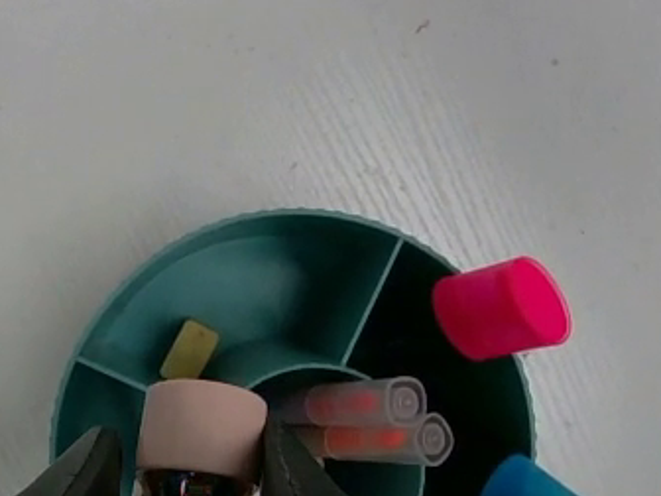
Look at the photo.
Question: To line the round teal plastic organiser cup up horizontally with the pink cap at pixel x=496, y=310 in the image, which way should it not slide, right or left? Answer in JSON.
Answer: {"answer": "left"}

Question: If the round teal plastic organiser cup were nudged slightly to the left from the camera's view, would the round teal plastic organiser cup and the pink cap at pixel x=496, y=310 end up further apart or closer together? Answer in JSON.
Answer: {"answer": "further apart"}

